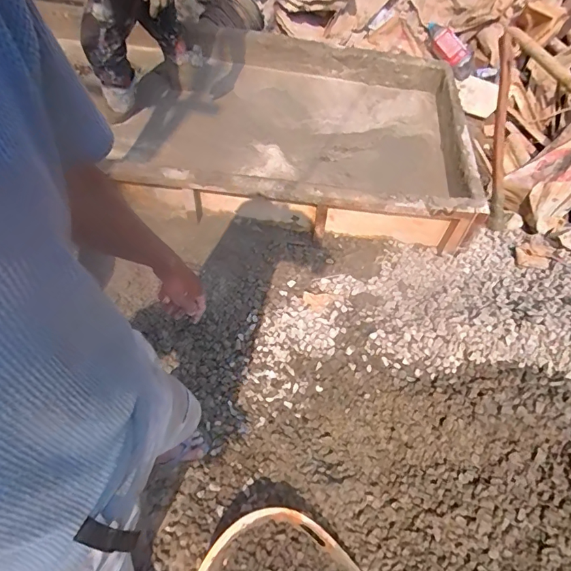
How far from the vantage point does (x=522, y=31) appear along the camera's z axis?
7.631 ft

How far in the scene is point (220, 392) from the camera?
1.468 metres

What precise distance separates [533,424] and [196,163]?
56.41 inches

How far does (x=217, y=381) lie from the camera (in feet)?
4.863

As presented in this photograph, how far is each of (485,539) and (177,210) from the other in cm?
137.4

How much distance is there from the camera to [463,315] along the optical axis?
4.235 ft

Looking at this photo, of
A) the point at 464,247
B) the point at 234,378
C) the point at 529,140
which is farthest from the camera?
the point at 529,140

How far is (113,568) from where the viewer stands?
21.50 inches

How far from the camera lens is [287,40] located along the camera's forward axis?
6.206 ft

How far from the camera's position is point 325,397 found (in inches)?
54.16

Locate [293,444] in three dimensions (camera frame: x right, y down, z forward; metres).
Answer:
(0.023, 0.487, 1.343)

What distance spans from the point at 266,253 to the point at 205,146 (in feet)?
1.829

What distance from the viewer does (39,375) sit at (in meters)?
0.301

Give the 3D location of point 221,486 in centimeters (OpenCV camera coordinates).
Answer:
(-19.6, 61.1, 133.5)

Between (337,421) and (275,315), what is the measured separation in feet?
1.264

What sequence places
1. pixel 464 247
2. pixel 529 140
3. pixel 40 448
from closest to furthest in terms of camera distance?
pixel 40 448 < pixel 464 247 < pixel 529 140

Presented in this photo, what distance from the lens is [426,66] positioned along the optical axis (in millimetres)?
1960

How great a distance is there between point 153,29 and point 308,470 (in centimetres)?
166.2

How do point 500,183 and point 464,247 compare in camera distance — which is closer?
point 464,247

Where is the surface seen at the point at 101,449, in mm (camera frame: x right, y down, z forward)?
(-173, 154, 412)

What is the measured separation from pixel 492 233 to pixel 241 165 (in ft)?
3.399

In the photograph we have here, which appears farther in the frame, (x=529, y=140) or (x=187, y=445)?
(x=529, y=140)

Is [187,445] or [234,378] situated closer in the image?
[187,445]
